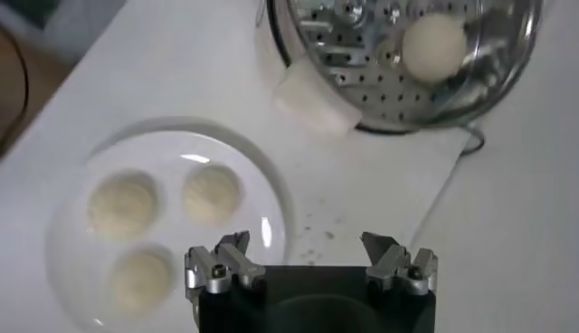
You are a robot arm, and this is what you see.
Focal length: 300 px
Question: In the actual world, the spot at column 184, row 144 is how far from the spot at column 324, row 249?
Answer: 27.1 cm

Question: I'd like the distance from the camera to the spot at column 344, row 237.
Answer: 49.2 cm

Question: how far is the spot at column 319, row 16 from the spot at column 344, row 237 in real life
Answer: 33.2 cm

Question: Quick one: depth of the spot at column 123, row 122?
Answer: 40.9 cm

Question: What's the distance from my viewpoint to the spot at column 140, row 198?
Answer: 41.1 cm

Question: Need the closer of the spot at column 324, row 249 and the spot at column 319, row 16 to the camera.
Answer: The spot at column 319, row 16

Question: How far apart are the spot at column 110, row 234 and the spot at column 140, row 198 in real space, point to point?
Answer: 6.2 cm

